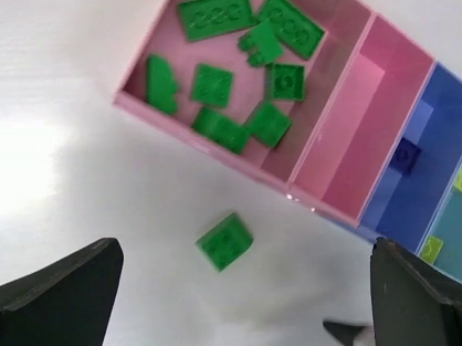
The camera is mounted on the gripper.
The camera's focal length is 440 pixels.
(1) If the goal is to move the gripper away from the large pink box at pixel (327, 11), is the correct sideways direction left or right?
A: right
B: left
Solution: B
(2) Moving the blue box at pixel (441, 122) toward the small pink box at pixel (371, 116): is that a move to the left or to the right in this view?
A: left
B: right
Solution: A
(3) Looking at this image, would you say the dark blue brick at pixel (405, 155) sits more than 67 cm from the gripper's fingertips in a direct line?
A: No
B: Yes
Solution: A
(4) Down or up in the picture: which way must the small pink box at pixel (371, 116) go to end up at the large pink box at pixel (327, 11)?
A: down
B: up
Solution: B
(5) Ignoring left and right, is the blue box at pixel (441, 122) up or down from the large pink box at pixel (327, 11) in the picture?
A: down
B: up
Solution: A
